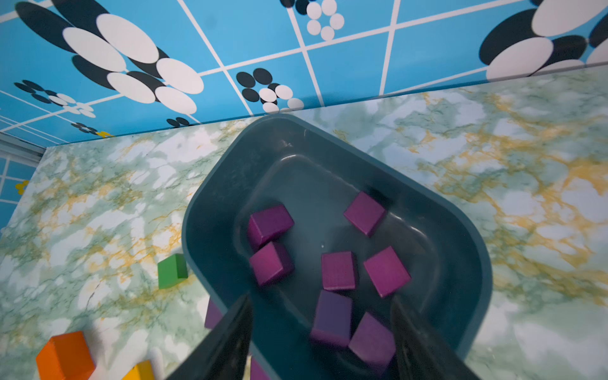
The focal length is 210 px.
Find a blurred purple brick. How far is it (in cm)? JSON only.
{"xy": [331, 319], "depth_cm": 17.7}
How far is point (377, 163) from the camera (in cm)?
17.2
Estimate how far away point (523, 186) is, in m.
0.20
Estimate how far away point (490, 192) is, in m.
0.20
